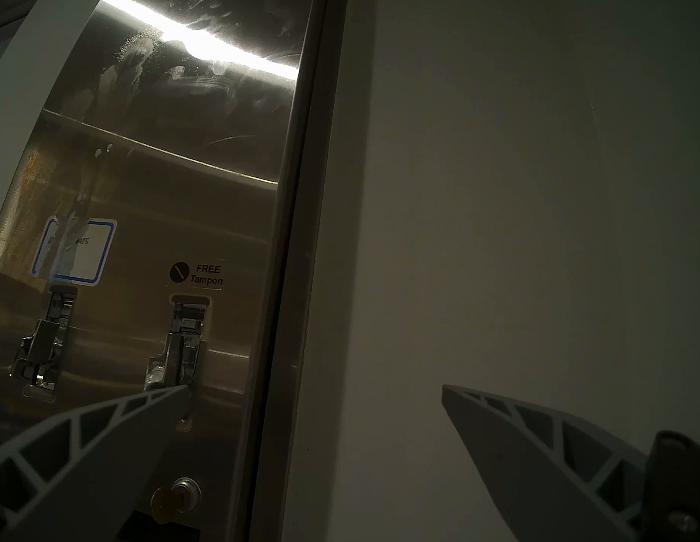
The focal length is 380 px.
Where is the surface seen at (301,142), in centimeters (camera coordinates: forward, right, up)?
(33.6, -4.3, 11.7)

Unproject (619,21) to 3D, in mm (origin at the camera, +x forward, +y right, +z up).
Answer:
(382, 318, 293)

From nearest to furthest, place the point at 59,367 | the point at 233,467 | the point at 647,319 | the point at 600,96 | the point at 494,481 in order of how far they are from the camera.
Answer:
the point at 494,481
the point at 233,467
the point at 59,367
the point at 647,319
the point at 600,96

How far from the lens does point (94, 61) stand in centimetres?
36.3

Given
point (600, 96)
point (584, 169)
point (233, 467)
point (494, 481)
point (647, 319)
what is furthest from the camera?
point (600, 96)

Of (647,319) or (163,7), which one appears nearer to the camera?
(647,319)

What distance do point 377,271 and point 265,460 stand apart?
0.17 m

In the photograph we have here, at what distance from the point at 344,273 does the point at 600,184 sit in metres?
0.24

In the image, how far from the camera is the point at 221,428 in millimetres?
229

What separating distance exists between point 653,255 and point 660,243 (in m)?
0.01

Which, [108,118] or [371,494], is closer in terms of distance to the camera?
[371,494]

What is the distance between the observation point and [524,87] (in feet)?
1.18

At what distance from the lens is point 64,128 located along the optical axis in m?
0.33

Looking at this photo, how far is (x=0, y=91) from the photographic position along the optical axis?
47.0 centimetres

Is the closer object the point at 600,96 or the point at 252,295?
the point at 252,295

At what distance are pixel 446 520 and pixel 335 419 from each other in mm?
107

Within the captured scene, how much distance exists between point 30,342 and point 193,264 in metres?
0.16

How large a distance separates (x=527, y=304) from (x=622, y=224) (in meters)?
0.12

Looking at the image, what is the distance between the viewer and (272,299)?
0.913ft

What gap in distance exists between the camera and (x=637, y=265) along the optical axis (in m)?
0.29

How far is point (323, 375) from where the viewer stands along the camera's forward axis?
0.29 metres

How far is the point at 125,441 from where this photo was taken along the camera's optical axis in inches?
2.88

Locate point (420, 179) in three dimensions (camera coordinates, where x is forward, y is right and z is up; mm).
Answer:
(337, 63, 82)
